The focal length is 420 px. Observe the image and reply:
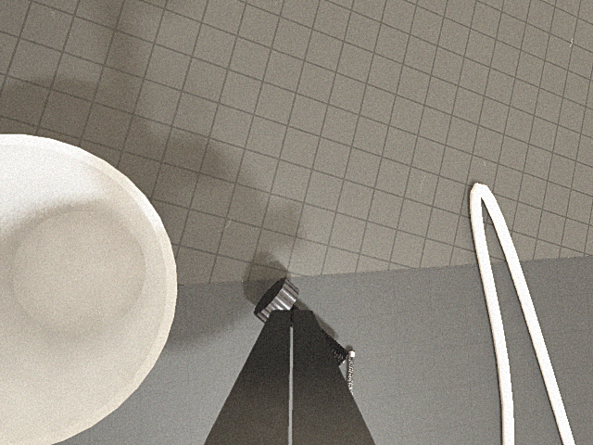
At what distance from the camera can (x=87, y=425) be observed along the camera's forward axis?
0.122m

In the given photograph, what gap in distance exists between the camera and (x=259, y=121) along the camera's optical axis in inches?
8.90

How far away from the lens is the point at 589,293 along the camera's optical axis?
0.276 m

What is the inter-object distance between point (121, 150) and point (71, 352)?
0.314 feet

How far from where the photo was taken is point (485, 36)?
0.868 feet

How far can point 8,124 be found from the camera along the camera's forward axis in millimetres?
196

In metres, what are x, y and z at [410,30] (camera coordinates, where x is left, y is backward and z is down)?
(-0.068, -0.251, -0.115)

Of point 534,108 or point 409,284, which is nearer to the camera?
point 409,284

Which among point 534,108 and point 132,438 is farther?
point 534,108

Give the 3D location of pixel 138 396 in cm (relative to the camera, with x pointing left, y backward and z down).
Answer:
(7.7, -20.5, 8.4)

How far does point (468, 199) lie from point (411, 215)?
4.0 centimetres

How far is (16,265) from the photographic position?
0.191m

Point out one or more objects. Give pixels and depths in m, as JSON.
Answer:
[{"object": "cup", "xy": [75, 289], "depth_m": 0.196}, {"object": "bolt", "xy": [284, 300], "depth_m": 0.201}]

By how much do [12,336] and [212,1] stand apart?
0.185 meters

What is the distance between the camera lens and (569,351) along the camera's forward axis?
0.270 meters

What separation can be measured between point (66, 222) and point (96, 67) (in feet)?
0.255

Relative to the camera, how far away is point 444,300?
24.9 centimetres

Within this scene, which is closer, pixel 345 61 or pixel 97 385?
pixel 97 385
